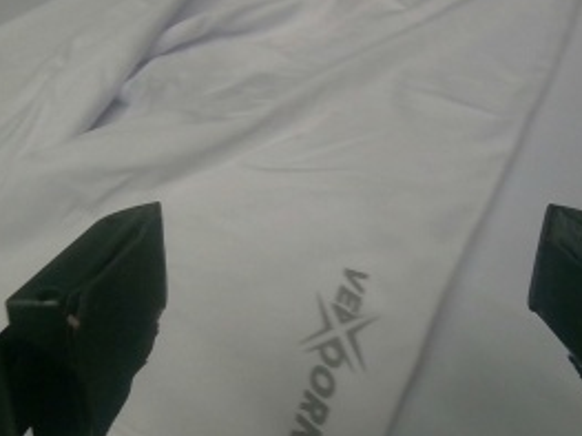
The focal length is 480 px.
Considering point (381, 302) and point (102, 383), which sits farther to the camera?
point (381, 302)

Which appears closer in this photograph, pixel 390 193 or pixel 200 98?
pixel 390 193

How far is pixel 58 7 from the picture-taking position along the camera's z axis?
1.239 ft

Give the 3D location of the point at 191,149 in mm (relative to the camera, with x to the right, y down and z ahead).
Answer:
(-50, -35, 242)

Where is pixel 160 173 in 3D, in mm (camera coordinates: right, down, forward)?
(-64, -22, 237)

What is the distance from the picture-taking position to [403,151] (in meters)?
0.228

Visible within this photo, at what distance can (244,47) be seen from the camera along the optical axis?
30.2 cm

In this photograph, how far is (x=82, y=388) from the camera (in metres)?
0.067

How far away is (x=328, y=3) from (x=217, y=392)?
0.265 m

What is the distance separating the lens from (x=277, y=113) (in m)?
0.255

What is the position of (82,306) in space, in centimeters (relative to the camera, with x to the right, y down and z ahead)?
(-2.8, 1.2, 6.6)

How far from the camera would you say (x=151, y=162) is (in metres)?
0.242

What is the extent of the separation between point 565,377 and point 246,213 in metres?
0.136

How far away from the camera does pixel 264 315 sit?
7.19 inches

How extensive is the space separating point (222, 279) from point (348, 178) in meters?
0.074

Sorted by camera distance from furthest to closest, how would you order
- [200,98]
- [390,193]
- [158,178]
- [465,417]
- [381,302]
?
[200,98] > [158,178] > [390,193] > [381,302] > [465,417]

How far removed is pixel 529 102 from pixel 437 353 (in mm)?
146

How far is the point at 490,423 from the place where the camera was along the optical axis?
0.489ft

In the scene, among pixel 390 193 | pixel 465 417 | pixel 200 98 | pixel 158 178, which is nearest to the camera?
pixel 465 417

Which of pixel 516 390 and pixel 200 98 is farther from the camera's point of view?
pixel 200 98

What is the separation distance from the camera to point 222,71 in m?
0.285

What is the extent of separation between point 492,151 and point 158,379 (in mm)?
173

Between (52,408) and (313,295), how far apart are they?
12.5 centimetres
